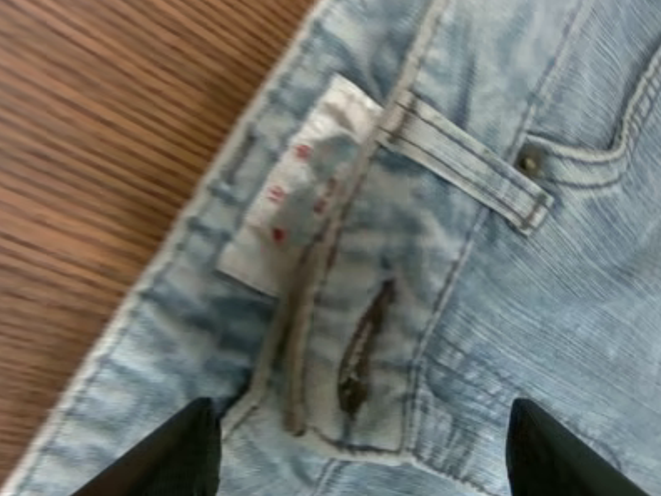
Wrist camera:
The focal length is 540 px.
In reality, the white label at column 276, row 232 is 16mm wide.
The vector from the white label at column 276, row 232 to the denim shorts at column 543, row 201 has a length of 80mm.
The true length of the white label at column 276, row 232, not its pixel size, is 53mm.
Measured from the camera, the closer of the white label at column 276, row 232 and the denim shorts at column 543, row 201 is the white label.
